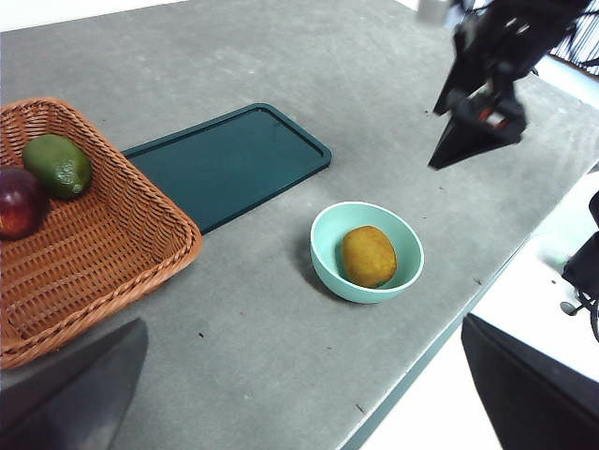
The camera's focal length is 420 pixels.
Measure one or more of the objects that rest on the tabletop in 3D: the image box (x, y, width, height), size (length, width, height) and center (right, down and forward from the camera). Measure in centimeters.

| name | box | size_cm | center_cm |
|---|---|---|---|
| mint green bowl | [311, 202, 113, 102] | [11.9, 11.1, 4.8] | [6.8, 3.6, 46.4] |

